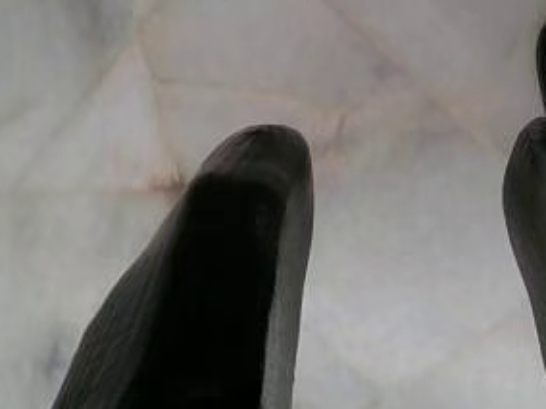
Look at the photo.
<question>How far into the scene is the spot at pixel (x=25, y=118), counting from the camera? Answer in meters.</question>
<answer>0.740 m.</answer>
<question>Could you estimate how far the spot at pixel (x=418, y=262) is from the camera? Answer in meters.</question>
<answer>0.674 m.</answer>
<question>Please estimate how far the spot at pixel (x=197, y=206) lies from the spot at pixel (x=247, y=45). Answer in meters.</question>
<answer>0.606 m.</answer>
